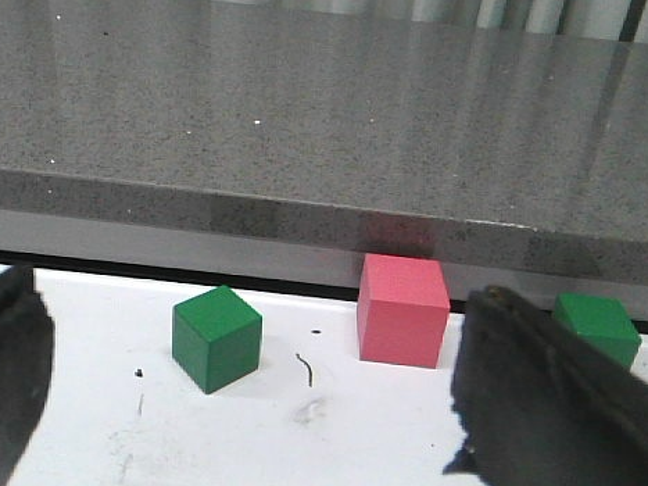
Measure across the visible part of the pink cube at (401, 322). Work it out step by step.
Physical span ≈ 8.1 cm
Opposite edges: (397, 362), (408, 259)
Span in pixels = √((408 - 397)² + (362 - 259)²) = 104 px
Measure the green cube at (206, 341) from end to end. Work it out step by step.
Physical span ≈ 7.2 cm
Opposite edges: (175, 357), (260, 315)
Span in pixels = √((260 - 175)² + (357 - 315)²) = 95 px
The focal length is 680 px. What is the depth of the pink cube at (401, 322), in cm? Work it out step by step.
Distance from the camera = focal length · physical span / span in pixels = 680 · 8.1 / 104 = 53.0 cm
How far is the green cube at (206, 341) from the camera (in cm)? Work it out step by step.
Distance from the camera = focal length · physical span / span in pixels = 680 · 7.2 / 95 = 51.5 cm
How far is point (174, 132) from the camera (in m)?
0.652
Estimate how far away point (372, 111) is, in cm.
73.8
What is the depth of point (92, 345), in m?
0.524
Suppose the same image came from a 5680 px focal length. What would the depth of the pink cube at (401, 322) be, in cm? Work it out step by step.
Distance from the camera = focal length · physical span / span in pixels = 5680 · 8.1 / 104 = 442.4 cm
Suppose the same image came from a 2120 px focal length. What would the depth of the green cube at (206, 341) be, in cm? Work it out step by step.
Distance from the camera = focal length · physical span / span in pixels = 2120 · 7.2 / 95 = 160.7 cm
